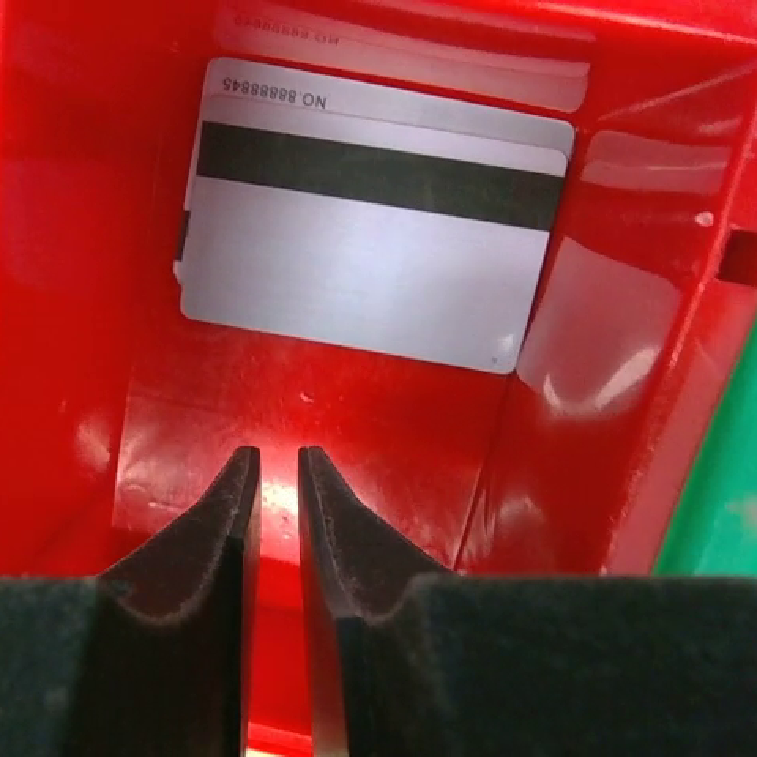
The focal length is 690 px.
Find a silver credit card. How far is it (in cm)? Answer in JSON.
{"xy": [371, 237], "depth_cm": 16.4}
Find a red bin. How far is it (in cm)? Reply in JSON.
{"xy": [29, 316], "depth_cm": 12.1}
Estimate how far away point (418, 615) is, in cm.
3.7
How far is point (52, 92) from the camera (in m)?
0.111
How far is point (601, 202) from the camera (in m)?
0.135
